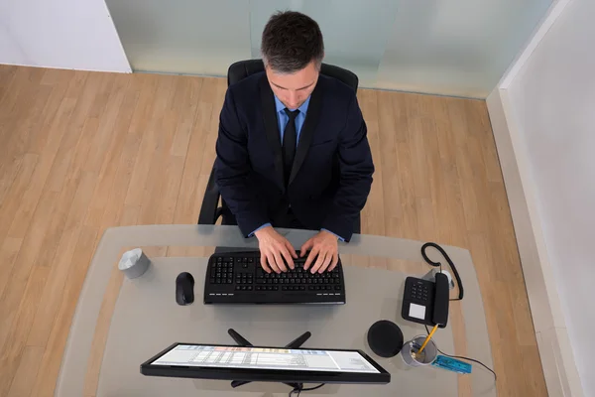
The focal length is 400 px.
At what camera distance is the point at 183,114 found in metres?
2.71

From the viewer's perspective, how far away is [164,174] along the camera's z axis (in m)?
2.49

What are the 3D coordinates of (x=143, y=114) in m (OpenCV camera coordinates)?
(-1.04, -0.57, 2.69)

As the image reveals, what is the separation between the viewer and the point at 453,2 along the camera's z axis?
94.3 inches

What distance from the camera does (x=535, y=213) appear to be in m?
2.32

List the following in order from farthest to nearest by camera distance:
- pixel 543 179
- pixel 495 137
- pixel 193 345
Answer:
pixel 495 137 > pixel 543 179 > pixel 193 345

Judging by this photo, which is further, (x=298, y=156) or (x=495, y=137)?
(x=495, y=137)

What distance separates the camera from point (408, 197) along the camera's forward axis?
251 cm

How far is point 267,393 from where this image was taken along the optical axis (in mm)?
1174

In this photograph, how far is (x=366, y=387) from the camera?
3.93 ft

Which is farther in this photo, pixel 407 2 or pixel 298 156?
pixel 407 2

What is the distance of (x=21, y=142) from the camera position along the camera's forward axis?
99.0 inches

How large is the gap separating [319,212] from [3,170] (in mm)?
2039

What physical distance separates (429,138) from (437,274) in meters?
1.63

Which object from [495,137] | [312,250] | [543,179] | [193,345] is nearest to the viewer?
[193,345]

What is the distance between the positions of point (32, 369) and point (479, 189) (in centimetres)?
270

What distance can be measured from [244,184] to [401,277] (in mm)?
666

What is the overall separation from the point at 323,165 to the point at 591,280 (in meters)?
1.45

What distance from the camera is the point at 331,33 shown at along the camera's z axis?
2557 millimetres

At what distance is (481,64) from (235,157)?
2118mm

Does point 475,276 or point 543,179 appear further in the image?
point 543,179

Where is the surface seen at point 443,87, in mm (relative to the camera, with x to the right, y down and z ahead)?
(1070, -809, 2906)

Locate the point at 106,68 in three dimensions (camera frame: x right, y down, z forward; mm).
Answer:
(-1357, -920, 2824)
